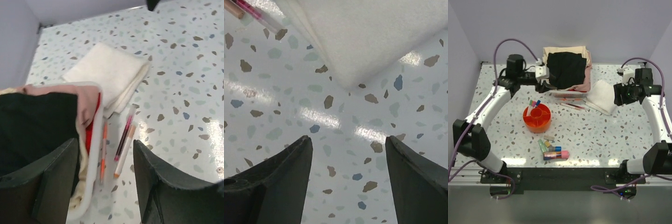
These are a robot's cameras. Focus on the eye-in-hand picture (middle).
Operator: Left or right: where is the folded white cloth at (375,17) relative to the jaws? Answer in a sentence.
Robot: With respect to the fingers, the folded white cloth at (375,17) is located on the right.
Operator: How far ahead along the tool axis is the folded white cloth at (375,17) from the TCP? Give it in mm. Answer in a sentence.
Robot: The approach depth from the fingertips to the folded white cloth at (375,17) is about 175 millimetres.
